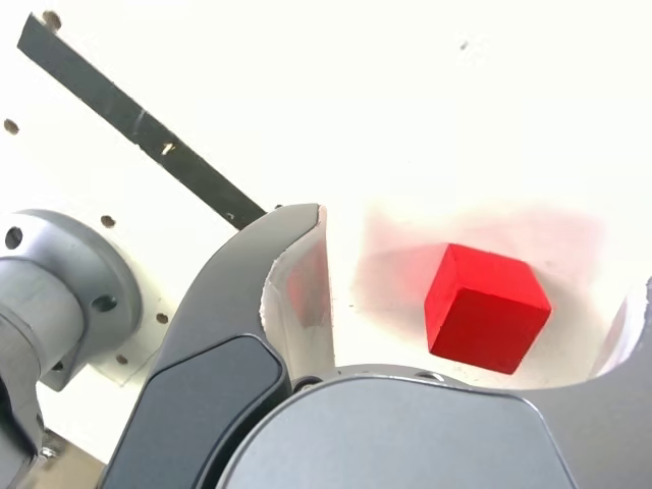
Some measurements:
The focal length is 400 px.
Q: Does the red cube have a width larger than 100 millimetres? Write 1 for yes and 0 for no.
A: 0
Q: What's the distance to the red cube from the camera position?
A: 170 millimetres from the camera.
